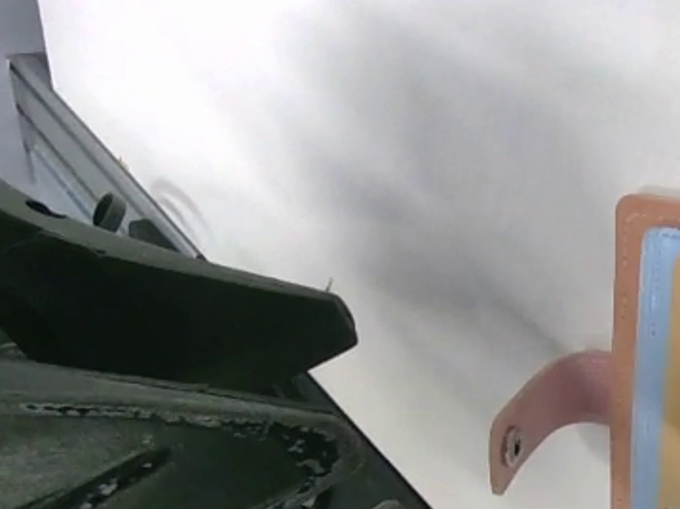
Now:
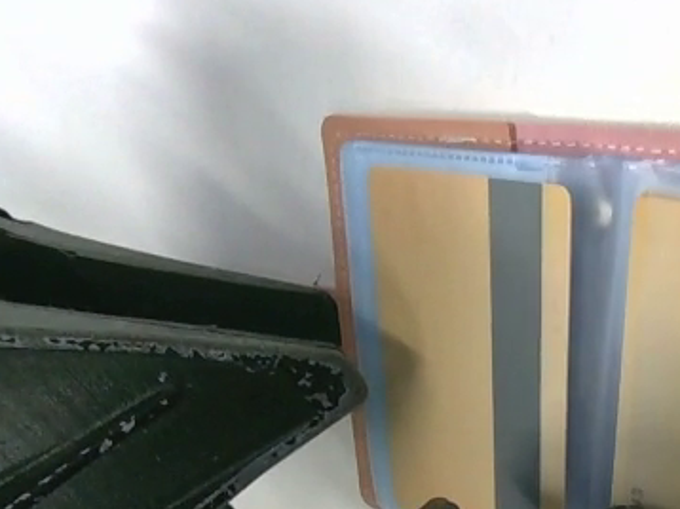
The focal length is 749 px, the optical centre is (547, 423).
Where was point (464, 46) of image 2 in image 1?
out of view
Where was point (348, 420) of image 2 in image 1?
[606, 477]
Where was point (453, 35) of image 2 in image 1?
out of view
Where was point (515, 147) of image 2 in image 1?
out of view
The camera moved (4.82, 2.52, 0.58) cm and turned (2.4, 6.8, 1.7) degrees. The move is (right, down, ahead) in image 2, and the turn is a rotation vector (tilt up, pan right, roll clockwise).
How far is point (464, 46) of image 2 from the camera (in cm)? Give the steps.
In image 1: out of view, so can't triangulate
Depth by eye ~ 14.6 cm
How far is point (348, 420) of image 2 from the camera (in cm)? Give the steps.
In image 1: (606, 477)
Lens distortion: small
Corrected for the turn = (606, 477) rotated by (-2.4, -6.8, -1.7) degrees = (519, 508)
Shift in x = 519 - 348 = 171 px
Pixels from centre = 519 - 547 = -28 px
Depth = (focal length * move right - pixels from centre * move ahead) / shift = (749 * 4.82 - (-28) * 0.58) / 171 = (3610.18 - (-16.24)) / 171 = 3626.42 / 171 = 21.2 cm
